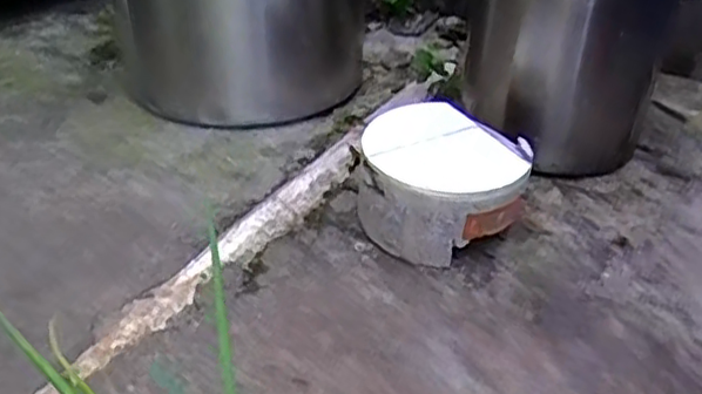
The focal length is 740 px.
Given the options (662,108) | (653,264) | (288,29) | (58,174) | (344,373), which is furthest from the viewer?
(662,108)

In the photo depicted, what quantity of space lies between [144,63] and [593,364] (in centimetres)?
118.7

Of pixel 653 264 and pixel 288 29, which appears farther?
pixel 288 29

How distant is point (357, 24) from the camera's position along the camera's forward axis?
1.933 meters

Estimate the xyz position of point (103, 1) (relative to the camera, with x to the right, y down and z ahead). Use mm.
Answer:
(-890, -704, 2653)

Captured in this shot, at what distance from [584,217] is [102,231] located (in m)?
0.923

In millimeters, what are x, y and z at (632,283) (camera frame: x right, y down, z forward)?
(489, 150, 1281)

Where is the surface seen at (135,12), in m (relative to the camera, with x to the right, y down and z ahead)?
(-0.482, -0.413, 1.647)

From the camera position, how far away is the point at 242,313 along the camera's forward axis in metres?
1.151

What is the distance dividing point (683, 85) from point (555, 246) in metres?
0.958

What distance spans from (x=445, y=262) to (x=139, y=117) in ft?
2.927

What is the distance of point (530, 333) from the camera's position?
1160 millimetres

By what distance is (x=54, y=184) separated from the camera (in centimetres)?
146.5

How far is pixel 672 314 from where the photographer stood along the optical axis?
122.4 cm

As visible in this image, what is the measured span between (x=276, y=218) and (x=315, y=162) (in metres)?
0.268

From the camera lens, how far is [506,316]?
1.189m

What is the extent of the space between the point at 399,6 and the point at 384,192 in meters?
1.257

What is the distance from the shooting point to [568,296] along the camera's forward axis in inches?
49.09

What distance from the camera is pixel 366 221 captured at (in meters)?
1.340

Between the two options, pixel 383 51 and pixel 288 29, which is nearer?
pixel 288 29

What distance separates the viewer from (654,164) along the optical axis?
1.687 metres

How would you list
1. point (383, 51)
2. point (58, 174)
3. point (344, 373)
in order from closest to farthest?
point (344, 373) → point (58, 174) → point (383, 51)
